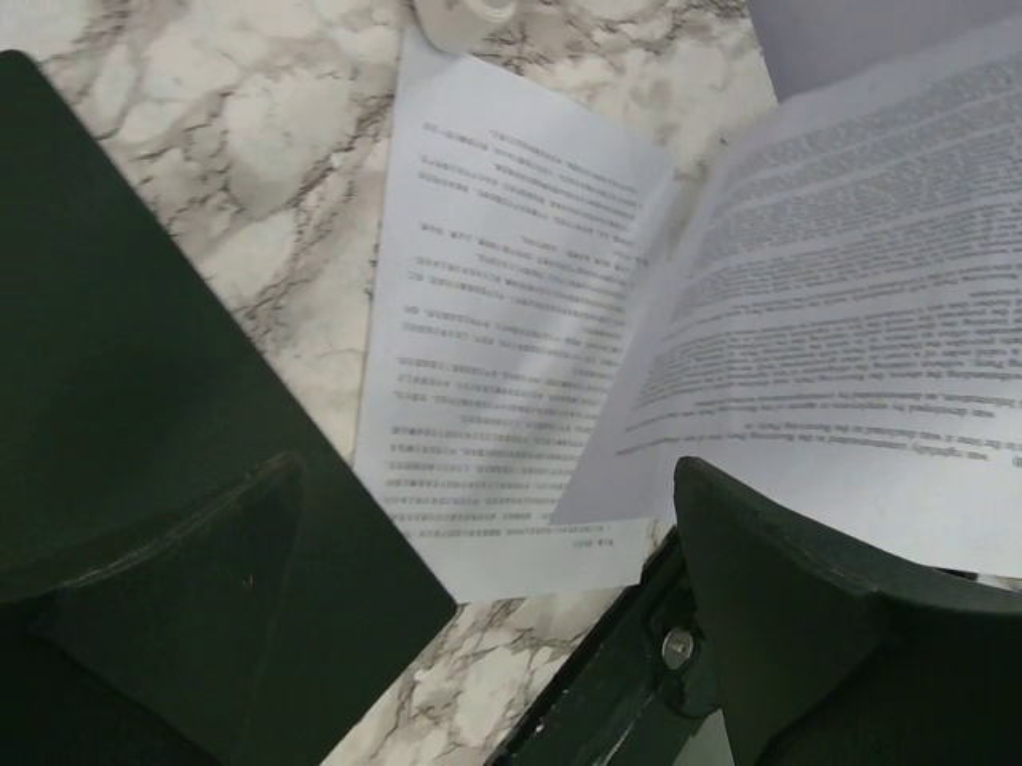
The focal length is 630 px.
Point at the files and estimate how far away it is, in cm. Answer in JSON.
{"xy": [511, 321], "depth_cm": 35.6}
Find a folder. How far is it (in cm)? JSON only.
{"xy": [128, 321], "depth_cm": 24.6}
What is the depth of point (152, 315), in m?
0.251
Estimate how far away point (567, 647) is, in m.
0.386
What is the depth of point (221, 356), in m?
0.266
